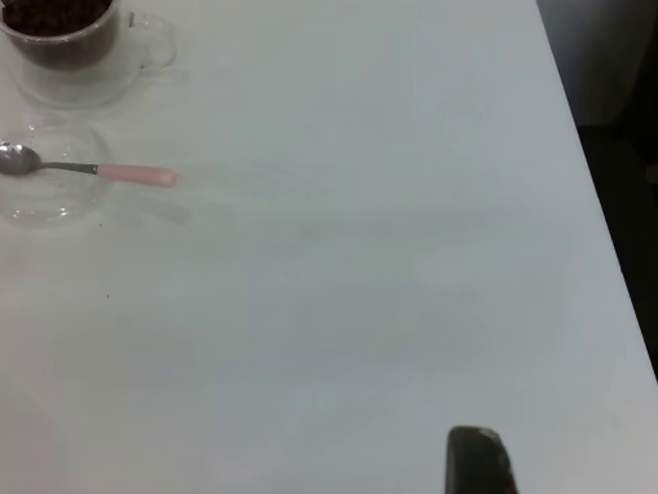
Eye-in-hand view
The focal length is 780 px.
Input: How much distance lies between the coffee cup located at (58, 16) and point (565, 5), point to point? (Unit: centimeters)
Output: 68.4
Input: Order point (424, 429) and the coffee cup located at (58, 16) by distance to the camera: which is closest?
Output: point (424, 429)
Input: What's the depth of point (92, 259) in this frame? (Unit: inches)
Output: 20.4
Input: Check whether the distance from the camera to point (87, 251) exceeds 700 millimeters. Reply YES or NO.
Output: NO
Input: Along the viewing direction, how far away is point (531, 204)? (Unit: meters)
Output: 0.553
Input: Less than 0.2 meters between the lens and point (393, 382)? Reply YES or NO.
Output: NO
